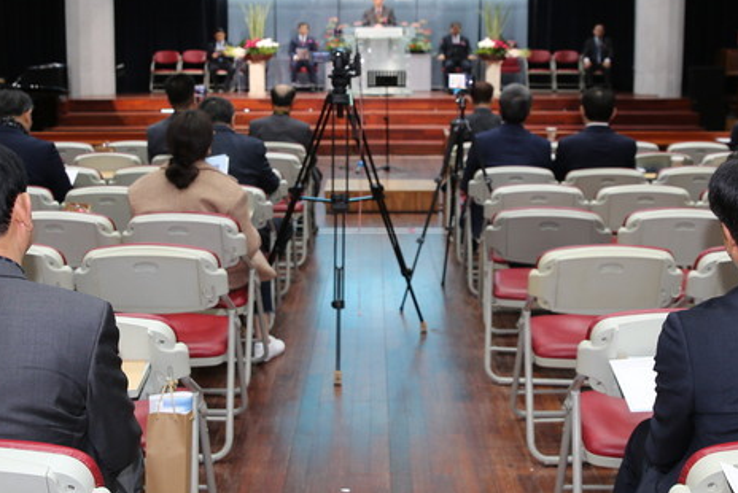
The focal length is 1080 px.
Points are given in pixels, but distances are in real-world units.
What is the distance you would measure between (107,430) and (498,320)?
415 cm

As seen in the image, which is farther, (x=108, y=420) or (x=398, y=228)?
(x=398, y=228)

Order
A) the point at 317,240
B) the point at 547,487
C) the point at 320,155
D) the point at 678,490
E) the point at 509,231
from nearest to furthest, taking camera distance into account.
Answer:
the point at 678,490 → the point at 547,487 → the point at 509,231 → the point at 317,240 → the point at 320,155

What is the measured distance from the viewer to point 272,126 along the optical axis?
7.60 metres

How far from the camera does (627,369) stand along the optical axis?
2632 mm

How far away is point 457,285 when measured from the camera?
6.66m

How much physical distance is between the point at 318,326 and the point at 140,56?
12.2 m

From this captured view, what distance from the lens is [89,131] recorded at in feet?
44.5

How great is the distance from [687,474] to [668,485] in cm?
31

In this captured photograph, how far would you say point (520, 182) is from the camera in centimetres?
584

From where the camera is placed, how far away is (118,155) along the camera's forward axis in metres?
7.08

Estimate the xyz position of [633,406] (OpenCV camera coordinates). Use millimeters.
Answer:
(590, 355, 2424)

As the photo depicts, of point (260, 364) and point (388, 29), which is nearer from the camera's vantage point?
point (260, 364)

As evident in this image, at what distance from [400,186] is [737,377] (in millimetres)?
7503

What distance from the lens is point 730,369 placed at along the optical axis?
208cm

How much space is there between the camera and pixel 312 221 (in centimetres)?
781

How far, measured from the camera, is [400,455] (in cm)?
401

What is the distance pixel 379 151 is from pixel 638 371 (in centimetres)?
1033

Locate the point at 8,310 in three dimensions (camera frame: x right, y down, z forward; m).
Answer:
(-0.67, 0.12, 2.01)

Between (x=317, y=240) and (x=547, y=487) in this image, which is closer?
(x=547, y=487)

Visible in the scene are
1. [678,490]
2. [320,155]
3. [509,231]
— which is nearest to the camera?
[678,490]

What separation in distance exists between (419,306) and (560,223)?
5.10 feet

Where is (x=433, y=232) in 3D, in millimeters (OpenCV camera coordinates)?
(503, -109, 8450)
